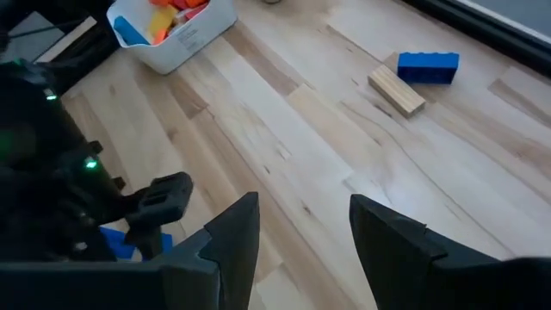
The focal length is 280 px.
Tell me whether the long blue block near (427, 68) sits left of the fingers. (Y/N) N
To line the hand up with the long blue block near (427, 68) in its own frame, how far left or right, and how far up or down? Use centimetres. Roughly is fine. right 16 cm / up 4 cm
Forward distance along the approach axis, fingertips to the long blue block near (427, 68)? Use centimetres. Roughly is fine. 24 cm
